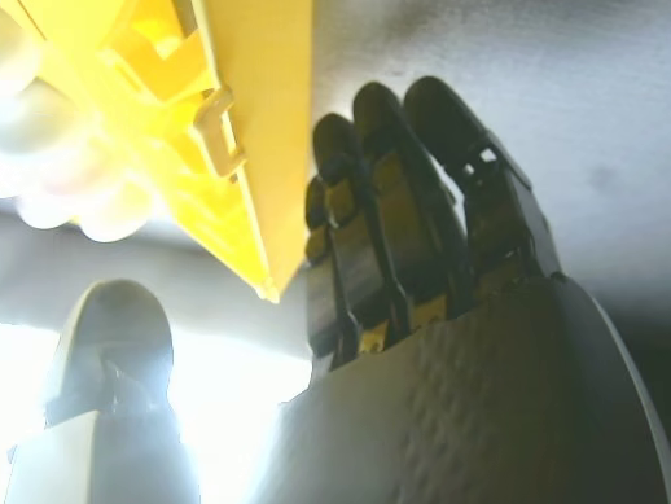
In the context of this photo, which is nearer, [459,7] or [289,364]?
[459,7]

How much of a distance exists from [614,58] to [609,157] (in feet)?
0.190

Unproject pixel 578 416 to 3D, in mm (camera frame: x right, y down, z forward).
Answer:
(32, 21, 53)

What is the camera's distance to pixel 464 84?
0.152 metres

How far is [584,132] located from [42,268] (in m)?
0.494

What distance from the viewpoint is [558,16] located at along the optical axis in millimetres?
121

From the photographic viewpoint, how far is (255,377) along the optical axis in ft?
1.412

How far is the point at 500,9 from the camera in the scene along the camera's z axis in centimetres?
12.3

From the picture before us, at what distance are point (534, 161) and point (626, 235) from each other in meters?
0.101

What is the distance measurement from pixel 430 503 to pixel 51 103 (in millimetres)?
180

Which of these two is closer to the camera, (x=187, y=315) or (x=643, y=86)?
(x=643, y=86)

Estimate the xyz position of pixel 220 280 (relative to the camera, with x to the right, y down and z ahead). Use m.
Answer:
(-0.121, 0.031, 0.448)

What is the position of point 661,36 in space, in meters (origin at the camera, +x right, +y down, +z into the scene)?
(0.095, -0.063, 0.120)

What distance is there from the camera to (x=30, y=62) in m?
0.139

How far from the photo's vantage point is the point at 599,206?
0.709 ft

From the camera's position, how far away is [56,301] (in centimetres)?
43.7

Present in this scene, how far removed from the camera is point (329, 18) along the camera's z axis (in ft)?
0.451

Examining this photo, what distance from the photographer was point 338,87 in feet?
0.545

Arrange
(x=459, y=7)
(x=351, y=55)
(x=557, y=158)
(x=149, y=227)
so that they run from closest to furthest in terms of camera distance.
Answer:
(x=459, y=7) < (x=351, y=55) < (x=557, y=158) < (x=149, y=227)

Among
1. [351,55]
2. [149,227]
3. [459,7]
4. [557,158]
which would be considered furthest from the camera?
[149,227]

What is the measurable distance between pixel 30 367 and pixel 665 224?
1.778ft

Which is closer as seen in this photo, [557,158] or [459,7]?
[459,7]
